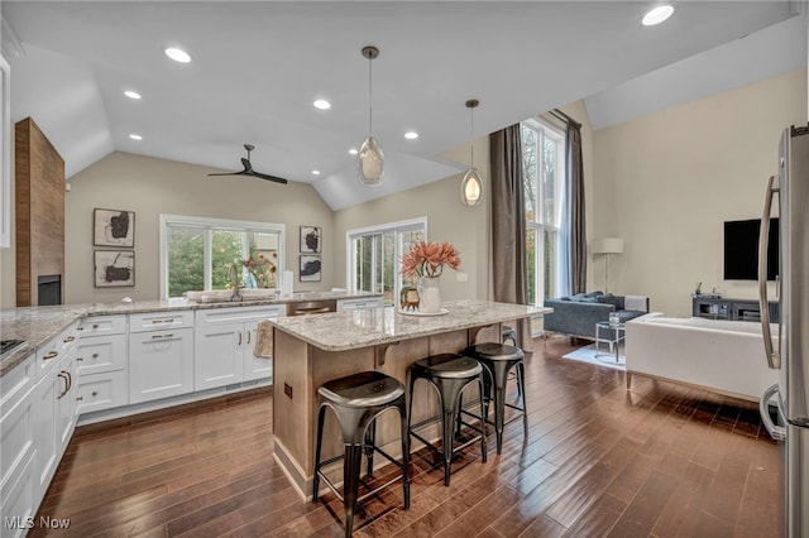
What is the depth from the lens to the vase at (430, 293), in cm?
244.5
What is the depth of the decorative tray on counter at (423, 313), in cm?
246.5
